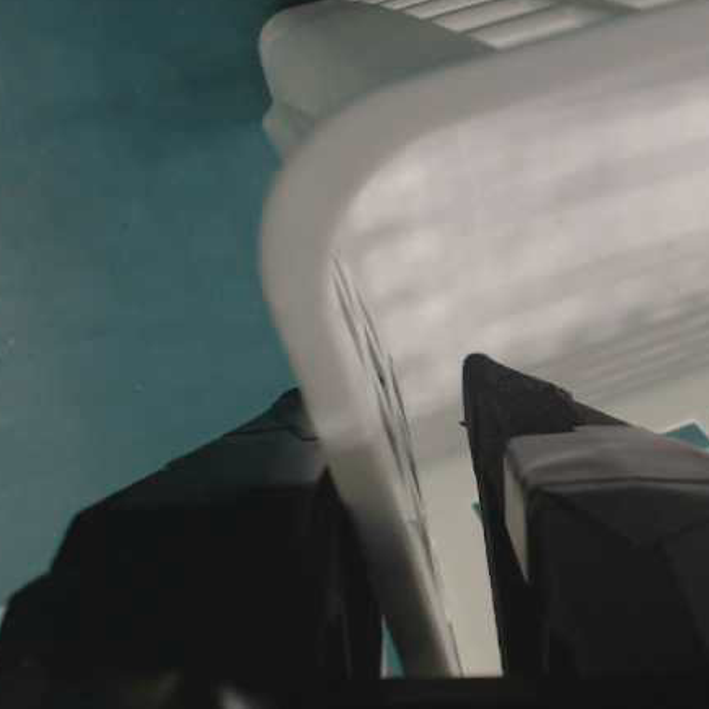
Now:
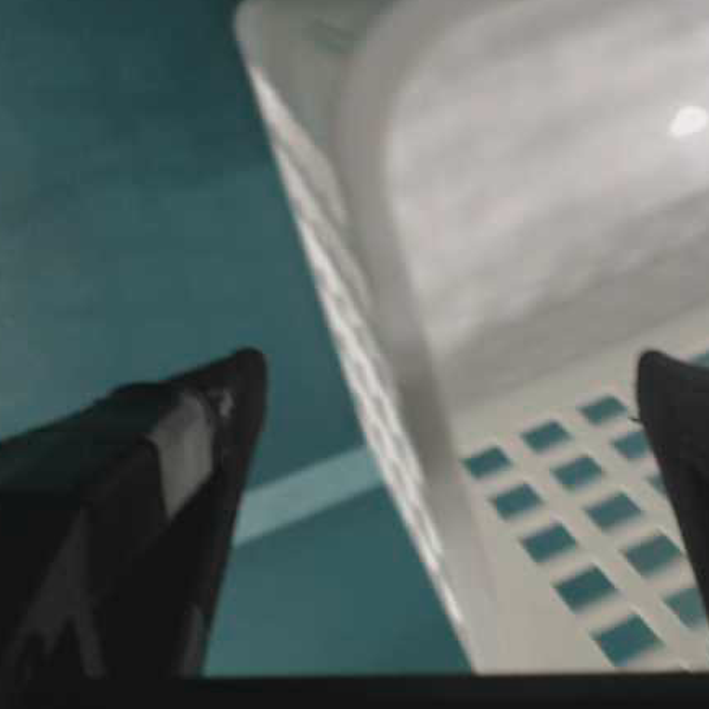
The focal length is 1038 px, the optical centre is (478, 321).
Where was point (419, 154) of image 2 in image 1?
[404, 201]
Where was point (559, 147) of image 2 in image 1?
[553, 198]
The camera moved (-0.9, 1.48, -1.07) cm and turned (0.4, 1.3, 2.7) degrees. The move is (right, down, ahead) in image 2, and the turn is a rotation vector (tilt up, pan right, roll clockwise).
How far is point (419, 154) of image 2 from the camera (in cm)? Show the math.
Same point in image 1: (404, 201)
Lens distortion: small
Without the rotation = (404, 201) rotated by (-0.4, -1.3, -2.7) degrees = (375, 212)
Disparity in y = 212 - 154 = 58 px
Pixels from centre = 212 - 321 = -109 px
Depth = (focal length * move down - pixels from centre * move ahead) / disparity = (1038 * 1.48 - (-109) * (-1.07)) / 58 = (1536.24 - 116.63) / 58 = 1419.61 / 58 = 24.5 cm
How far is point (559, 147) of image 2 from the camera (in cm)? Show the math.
Same point in image 1: (553, 198)
Lens distortion: small
Without the rotation = (553, 198) rotated by (-0.4, -1.3, -2.7) degrees = (524, 203)
Disparity in y = 203 - 147 = 56 px
Pixels from centre = 203 - 321 = -118 px
Depth = (focal length * move down - pixels from centre * move ahead) / disparity = (1038 * 1.48 - (-118) * (-1.07)) / 56 = (1536.24 - 126.26) / 56 = 1409.98 / 56 = 25.2 cm
